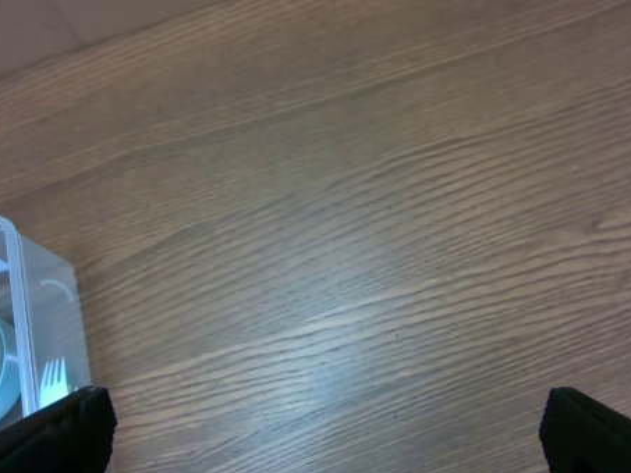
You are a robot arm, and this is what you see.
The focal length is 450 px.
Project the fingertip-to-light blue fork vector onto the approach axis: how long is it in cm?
about 18.8 cm
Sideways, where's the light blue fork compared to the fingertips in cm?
19.9 cm left
